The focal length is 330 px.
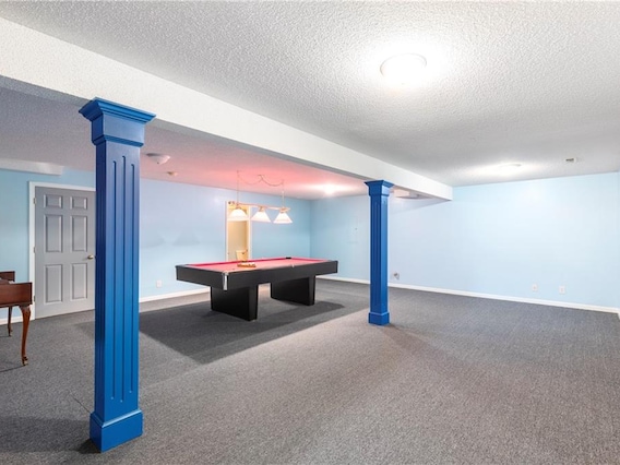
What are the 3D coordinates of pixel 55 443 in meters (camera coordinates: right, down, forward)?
(-1.51, 1.26, 2.03)

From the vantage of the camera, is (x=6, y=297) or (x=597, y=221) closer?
(x=6, y=297)

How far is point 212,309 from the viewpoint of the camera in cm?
533

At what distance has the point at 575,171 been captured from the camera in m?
4.99

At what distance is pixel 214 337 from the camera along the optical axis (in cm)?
398

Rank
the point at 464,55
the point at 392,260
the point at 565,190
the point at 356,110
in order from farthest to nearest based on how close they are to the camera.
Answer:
the point at 392,260, the point at 565,190, the point at 356,110, the point at 464,55

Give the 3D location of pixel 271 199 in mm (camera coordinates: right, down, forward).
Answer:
(-960, -837, 8367)

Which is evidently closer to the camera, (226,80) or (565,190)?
(226,80)

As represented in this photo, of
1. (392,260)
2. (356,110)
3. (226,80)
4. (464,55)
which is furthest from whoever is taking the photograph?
(392,260)

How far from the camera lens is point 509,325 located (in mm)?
4388

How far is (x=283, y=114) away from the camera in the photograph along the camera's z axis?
2759 millimetres

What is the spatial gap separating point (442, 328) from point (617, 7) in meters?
3.69

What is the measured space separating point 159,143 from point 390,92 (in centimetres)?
253

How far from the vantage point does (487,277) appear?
20.6 ft

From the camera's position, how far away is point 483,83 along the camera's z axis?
2140mm

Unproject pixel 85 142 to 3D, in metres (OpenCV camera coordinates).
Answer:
(-2.42, -0.97, 3.68)

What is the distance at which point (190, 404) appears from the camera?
8.05ft

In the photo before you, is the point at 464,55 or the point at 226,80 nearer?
the point at 464,55

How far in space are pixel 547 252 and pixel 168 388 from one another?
240 inches

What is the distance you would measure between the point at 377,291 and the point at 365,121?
2.42 metres

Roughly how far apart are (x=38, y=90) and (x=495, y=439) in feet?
10.5

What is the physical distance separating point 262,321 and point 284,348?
45.6 inches

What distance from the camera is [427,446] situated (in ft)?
6.28
